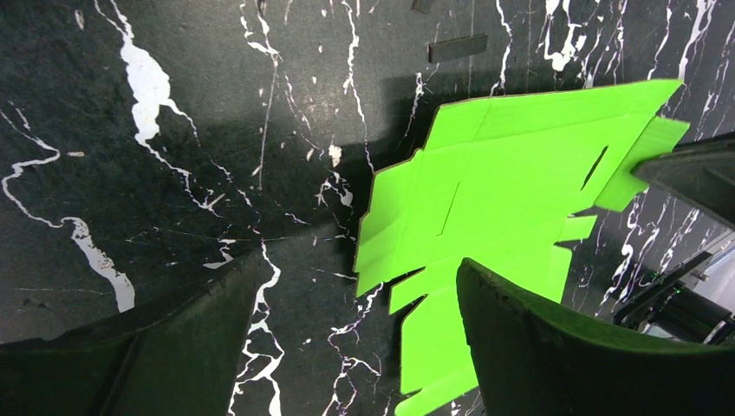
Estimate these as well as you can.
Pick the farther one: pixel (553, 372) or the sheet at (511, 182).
The sheet at (511, 182), it's more distant.
